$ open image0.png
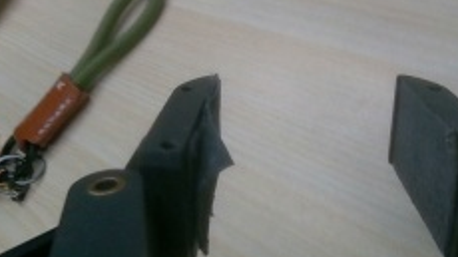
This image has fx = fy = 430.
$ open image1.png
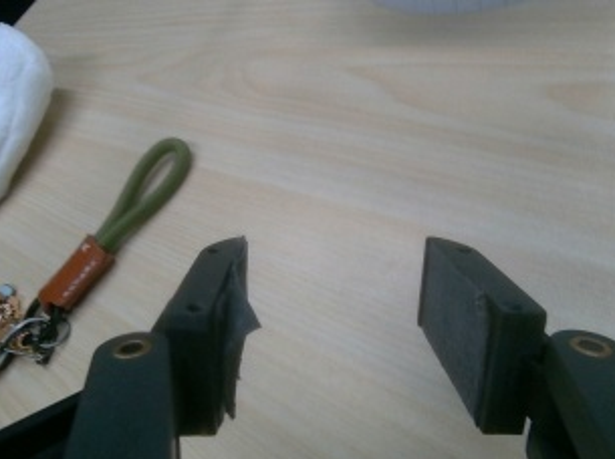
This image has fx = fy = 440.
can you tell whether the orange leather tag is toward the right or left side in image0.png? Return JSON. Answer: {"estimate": "left"}
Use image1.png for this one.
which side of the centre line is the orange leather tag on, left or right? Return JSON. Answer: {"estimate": "left"}
